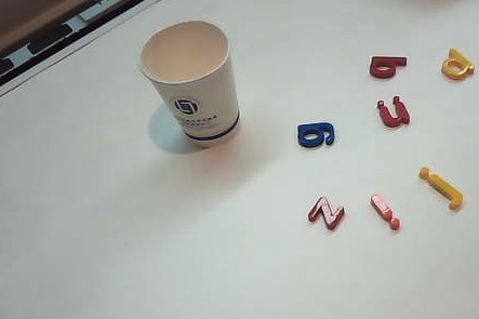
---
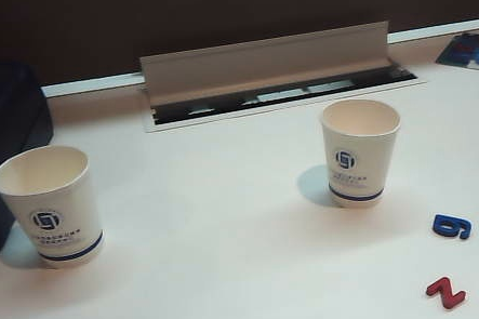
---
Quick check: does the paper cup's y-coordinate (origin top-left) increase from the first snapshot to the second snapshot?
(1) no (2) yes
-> (2)
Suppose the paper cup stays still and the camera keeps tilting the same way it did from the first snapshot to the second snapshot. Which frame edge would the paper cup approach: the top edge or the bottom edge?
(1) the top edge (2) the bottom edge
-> (2)
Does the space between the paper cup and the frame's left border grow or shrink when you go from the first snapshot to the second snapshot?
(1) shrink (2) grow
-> (1)
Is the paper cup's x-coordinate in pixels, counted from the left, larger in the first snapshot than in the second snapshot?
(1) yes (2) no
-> (1)
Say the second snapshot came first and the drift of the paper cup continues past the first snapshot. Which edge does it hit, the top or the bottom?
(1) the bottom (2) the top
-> (2)
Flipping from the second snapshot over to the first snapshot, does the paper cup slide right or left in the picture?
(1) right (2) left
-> (1)
